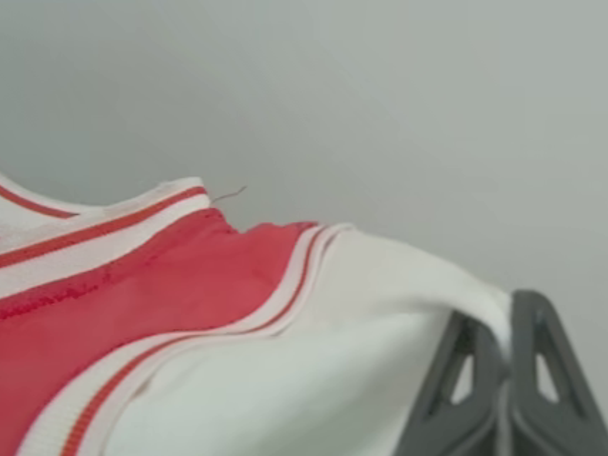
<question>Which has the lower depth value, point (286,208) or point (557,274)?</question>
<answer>Point (557,274)</answer>
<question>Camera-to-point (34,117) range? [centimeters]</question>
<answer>64.6 cm</answer>
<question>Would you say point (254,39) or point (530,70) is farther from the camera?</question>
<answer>Point (254,39)</answer>
